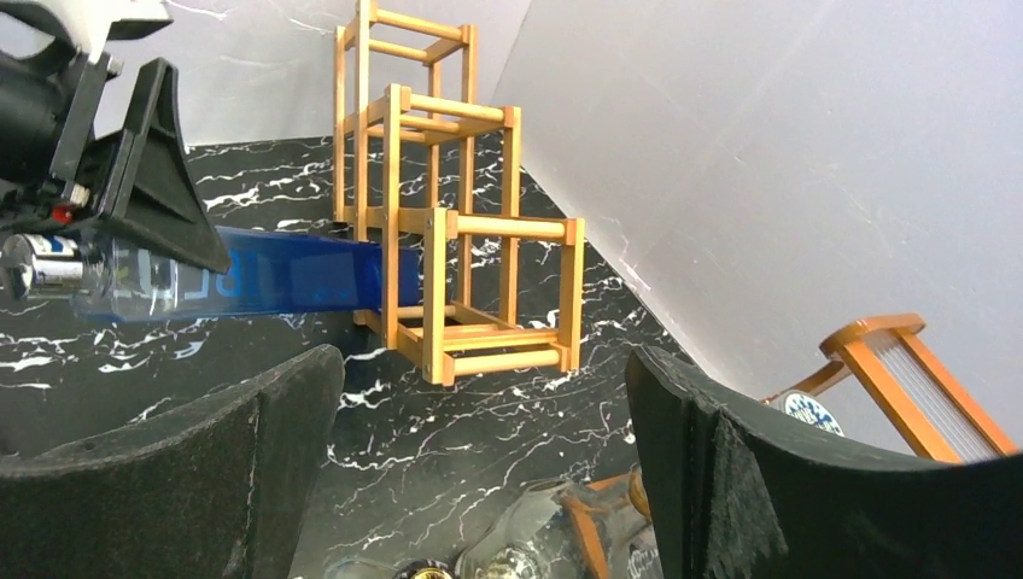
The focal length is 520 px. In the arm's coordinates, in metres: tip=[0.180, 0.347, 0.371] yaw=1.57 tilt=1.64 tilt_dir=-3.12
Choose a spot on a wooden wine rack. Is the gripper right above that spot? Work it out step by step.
Wooden wine rack: at (434, 302)
Where the gripper would land: below the image
Offset right in the image: about 0.014 m
Offset up in the image: about 0.159 m
Image right, in the arm's axes = (cos(yaw), sin(yaw)) = (cos(1.57), sin(1.57)) = (0.001, 1.000)
Image up, in the arm's axes = (-sin(yaw), cos(yaw)) = (-1.000, 0.001)
Move = offset right * image right + offset up * image up = 0.014 * (0.001, 1.000) + 0.159 * (-1.000, 0.001) = (-0.159, 0.014) m
New position = tip + move = (0.180, 0.347) + (-0.159, 0.014) = (0.021, 0.361) m
Distance to move = sqrt((-0.159)^2 + 0.014^2) = 0.160 m
Lined up (within 0.02 m)? 0.160 >= 0.02, so no
